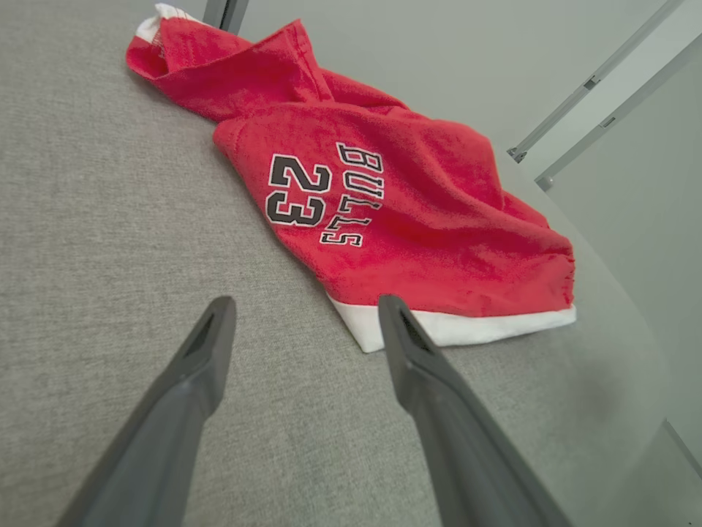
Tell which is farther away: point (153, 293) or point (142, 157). point (142, 157)
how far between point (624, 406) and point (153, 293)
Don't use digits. three hundred seventy-nine millimetres
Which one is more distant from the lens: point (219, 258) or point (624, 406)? point (624, 406)
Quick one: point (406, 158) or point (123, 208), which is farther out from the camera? point (406, 158)
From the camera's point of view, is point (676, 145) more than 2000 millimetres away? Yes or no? no
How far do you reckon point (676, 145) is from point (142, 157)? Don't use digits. one thousand one hundred sixty-seven millimetres
